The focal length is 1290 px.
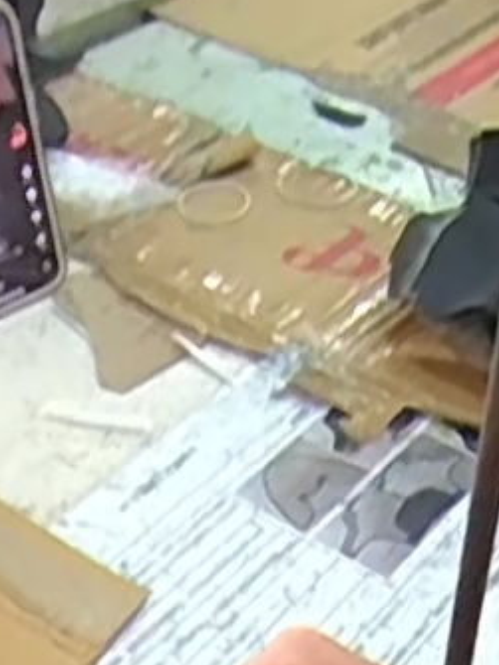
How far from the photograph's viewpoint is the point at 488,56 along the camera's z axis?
3.145ft

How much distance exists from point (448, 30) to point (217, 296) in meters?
0.40

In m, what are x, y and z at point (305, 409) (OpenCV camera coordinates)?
(0.027, 0.038, 0.631)

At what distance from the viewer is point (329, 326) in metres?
0.68

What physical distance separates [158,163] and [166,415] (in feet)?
0.76

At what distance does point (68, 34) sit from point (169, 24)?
0.08 metres

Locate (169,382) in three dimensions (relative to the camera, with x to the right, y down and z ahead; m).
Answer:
(-0.039, 0.025, 0.649)

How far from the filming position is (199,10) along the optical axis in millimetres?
1007

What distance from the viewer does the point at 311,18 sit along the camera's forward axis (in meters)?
1.01

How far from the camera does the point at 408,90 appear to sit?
0.92 m

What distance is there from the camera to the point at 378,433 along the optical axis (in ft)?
2.03

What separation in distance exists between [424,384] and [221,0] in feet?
1.56

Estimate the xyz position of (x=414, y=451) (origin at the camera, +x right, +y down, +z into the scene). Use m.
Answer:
(0.078, 0.056, 0.607)

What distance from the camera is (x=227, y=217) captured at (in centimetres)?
76.9

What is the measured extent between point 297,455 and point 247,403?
4.4 cm

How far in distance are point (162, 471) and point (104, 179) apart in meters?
0.22

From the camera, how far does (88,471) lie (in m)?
0.60

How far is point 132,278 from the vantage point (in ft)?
2.33
